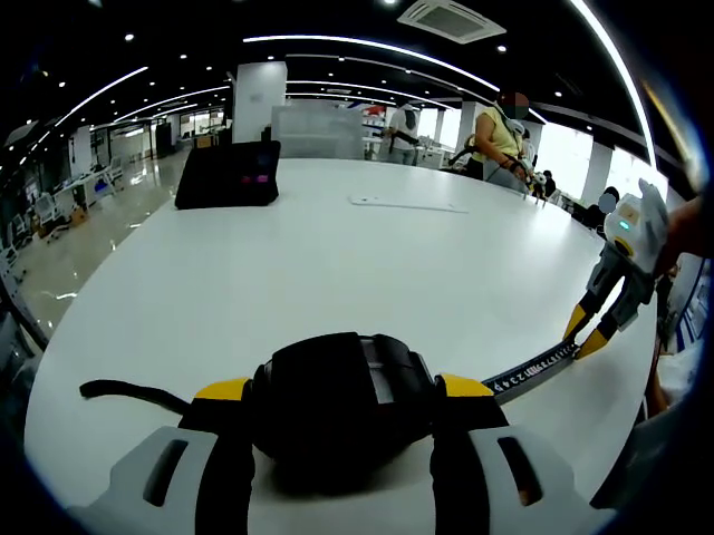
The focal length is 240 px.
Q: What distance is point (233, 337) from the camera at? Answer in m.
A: 0.185 meters
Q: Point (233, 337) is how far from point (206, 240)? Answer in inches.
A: 8.0 inches
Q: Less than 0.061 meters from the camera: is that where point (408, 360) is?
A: Nope
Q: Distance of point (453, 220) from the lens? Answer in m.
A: 0.487 meters
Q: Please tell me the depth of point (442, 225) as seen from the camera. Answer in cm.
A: 44.7 centimeters
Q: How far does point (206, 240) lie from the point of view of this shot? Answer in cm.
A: 31.4 centimeters
